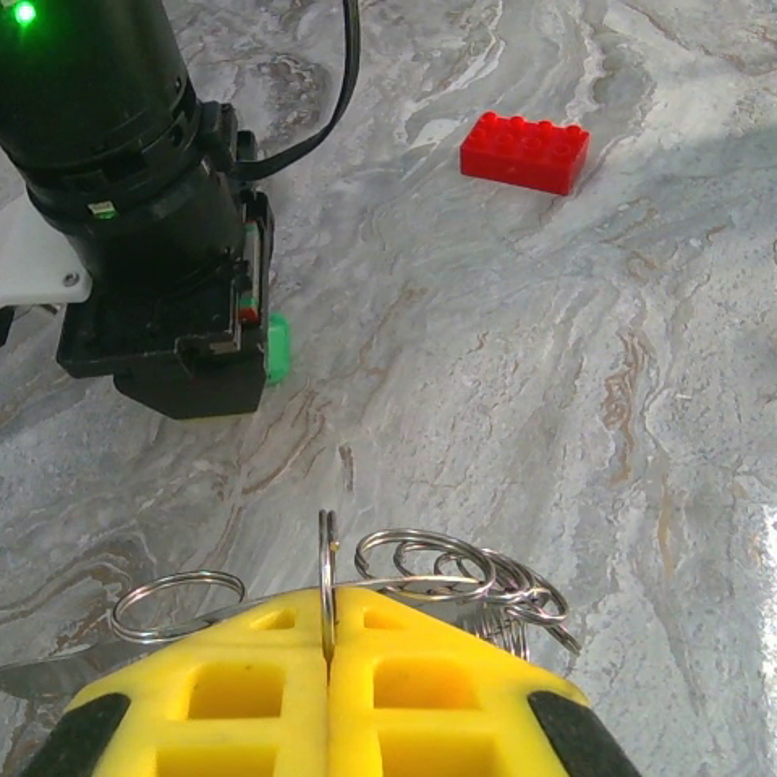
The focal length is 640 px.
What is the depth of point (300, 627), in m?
0.08
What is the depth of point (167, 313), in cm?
21.1
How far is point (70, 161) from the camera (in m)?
0.17
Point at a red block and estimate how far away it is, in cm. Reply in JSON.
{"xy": [536, 154], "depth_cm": 34.6}
